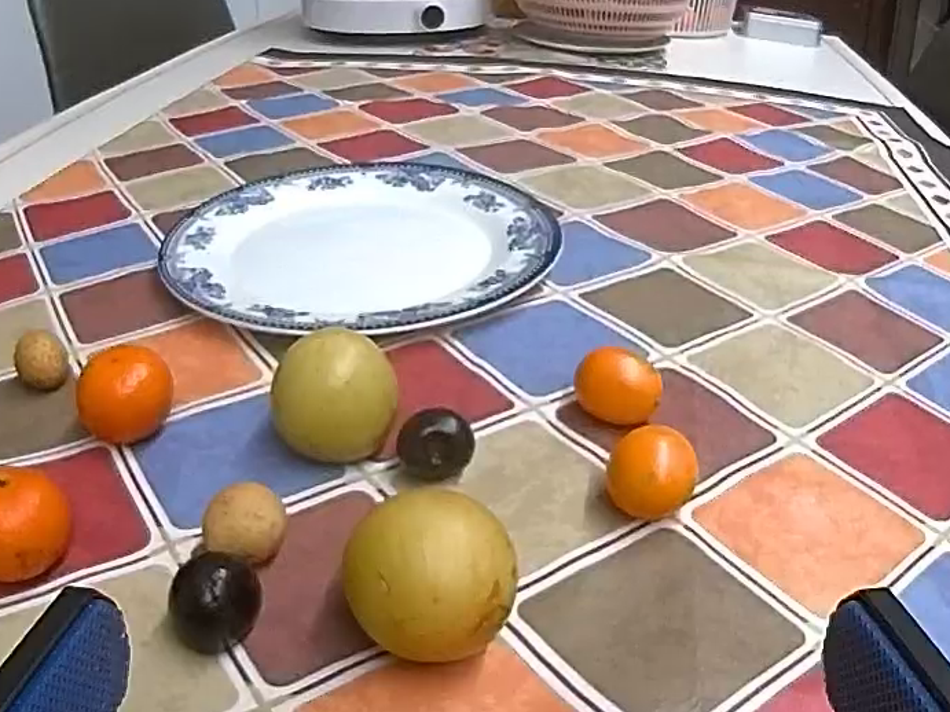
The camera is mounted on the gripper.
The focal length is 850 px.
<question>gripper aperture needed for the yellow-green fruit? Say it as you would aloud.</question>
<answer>forty-eight millimetres</answer>
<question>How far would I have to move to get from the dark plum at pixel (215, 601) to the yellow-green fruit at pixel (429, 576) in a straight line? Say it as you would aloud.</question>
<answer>sixty-four millimetres</answer>
